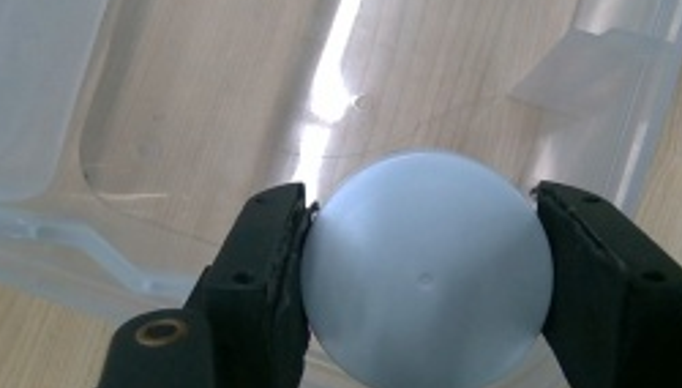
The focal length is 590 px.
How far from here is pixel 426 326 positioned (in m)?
0.085

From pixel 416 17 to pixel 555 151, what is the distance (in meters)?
0.075

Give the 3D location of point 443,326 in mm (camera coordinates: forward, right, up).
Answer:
(85, 15, -19)

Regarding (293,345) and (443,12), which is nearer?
(293,345)

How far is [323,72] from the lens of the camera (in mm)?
235

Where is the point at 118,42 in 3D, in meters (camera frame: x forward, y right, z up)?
(0.244, -0.090, 0.062)

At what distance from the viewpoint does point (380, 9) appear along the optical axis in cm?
23.3

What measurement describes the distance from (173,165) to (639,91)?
17.4cm

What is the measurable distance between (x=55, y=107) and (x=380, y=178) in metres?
0.203

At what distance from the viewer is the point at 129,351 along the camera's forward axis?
65 mm

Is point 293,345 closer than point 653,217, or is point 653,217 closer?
point 293,345

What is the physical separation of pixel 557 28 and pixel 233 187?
14.1 centimetres

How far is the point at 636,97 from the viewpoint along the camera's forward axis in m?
0.134

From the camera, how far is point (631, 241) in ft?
0.257

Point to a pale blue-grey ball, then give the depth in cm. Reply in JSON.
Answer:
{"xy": [429, 277], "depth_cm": 8.5}

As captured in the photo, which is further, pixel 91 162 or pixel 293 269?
pixel 91 162

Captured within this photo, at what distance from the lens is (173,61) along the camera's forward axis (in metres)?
0.241

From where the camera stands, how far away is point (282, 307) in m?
0.080
